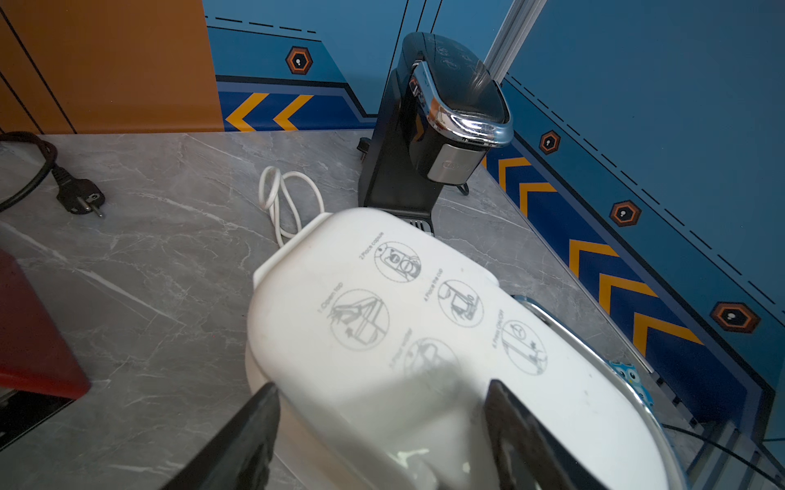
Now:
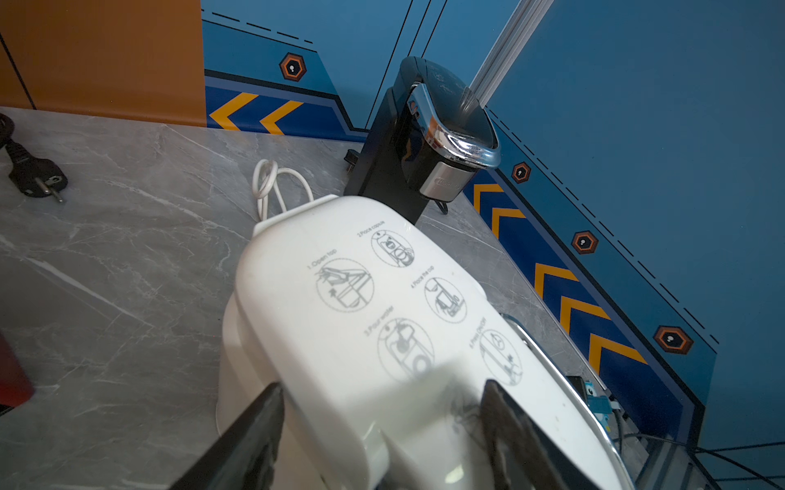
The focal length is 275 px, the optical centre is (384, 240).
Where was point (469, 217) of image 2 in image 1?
[493, 196]
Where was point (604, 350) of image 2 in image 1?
[650, 331]
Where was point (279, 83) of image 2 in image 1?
[287, 79]
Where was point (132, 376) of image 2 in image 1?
[170, 370]
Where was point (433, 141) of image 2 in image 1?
[436, 123]
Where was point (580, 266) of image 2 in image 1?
[621, 239]
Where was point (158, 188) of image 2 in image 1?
[183, 196]
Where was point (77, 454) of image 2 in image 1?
[128, 439]
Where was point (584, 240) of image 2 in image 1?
[624, 211]
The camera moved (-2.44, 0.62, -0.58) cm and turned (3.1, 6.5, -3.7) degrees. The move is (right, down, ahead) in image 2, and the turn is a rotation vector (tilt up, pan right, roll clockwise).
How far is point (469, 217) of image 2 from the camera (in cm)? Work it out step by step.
Match in image 1: (493, 196)
Lens distortion: small
Without the rotation = (493, 196) rotated by (-3.1, -6.5, 3.7) degrees = (460, 218)
Parallax in x = 460 - 469 = -9 px, too small to triangulate
Estimated depth ≈ 64.1 cm
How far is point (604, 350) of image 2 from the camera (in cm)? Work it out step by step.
Match in image 1: (650, 331)
Lens distortion: small
Without the rotation = (650, 331) rotated by (-3.1, -6.5, 3.7) degrees = (594, 353)
Parallax in x = 594 - 604 = -10 px
Pixels from centre = 594 - 384 = 210 px
Depth = (focal length * move right - pixels from centre * move ahead) / parallax = (275 * (-2.44) - 210 * (-0.58)) / (-10) = (-671 - (-121.8)) / (-10) = -549.2 / (-10) = 54.9 cm
